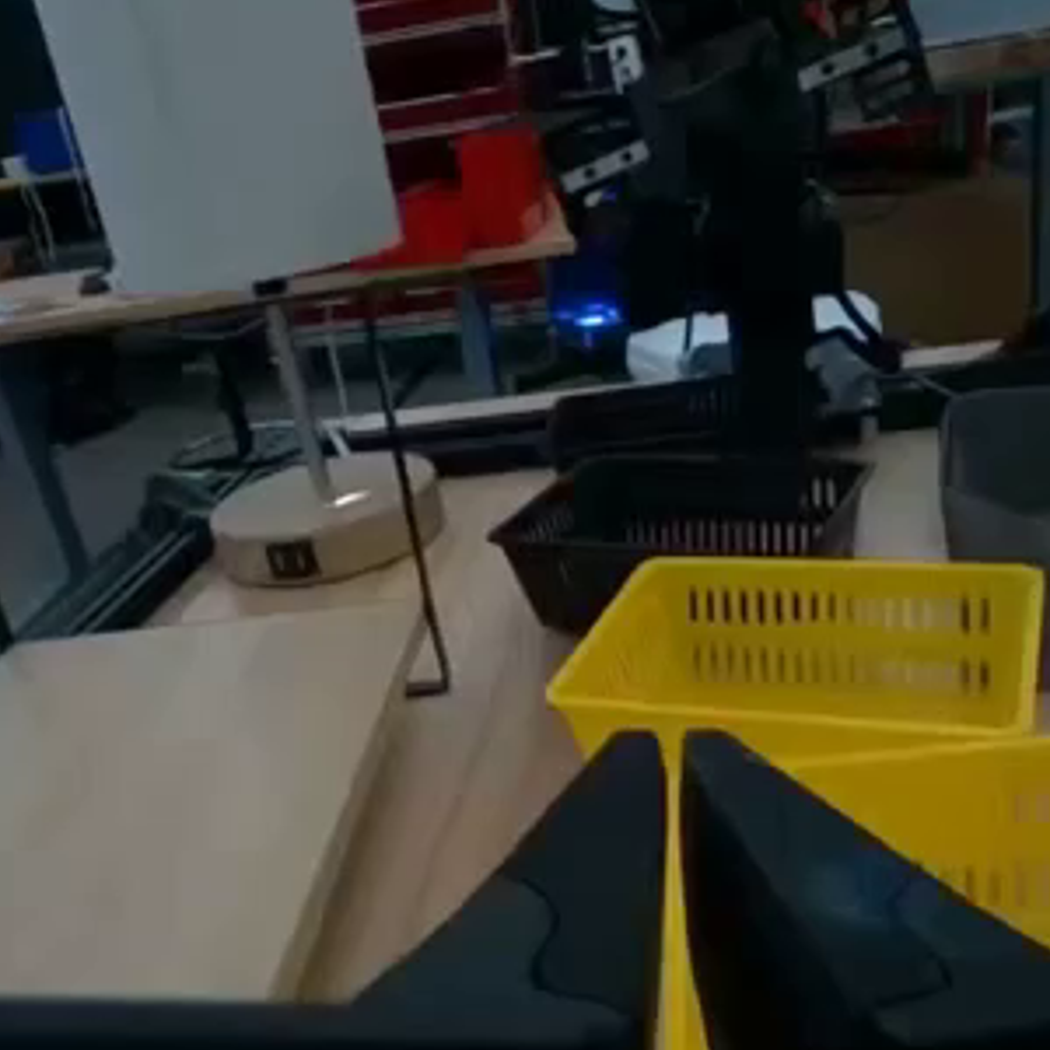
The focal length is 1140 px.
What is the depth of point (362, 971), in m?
0.36
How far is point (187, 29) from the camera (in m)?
0.56
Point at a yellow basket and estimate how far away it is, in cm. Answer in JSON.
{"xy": [834, 656], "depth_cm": 45.1}
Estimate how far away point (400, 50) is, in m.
4.28
